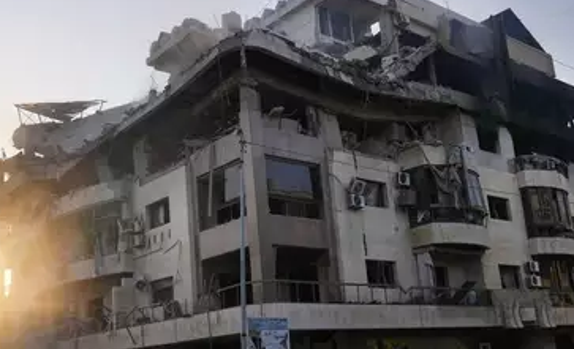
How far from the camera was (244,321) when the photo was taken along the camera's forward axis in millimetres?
20677

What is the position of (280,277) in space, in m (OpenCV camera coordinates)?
(-0.30, 4.63, 28.64)

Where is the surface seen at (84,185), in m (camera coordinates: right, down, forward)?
(-12.57, 0.67, 38.56)

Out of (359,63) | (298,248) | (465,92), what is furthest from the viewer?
(465,92)

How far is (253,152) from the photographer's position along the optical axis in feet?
87.6

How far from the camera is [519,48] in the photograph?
43867mm

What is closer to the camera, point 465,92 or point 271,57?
point 271,57

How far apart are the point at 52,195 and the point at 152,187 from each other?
10762mm

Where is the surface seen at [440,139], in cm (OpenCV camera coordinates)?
(848, -191, 3689)

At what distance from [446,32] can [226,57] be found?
1804 cm

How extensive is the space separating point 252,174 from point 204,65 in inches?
214

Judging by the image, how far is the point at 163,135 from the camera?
3377 centimetres

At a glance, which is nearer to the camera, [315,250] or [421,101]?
[315,250]

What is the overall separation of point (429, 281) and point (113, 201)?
16.5 meters

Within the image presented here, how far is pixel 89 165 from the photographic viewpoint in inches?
1460

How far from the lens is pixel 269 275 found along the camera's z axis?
1003 inches

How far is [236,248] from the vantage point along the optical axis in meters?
26.5

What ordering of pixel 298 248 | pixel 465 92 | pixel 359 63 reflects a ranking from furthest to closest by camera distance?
pixel 465 92, pixel 359 63, pixel 298 248

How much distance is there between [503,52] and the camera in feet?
134

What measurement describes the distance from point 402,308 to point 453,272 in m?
6.15

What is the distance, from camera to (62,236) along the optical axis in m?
37.4

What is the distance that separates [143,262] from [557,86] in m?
29.8

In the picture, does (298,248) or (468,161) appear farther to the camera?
(468,161)
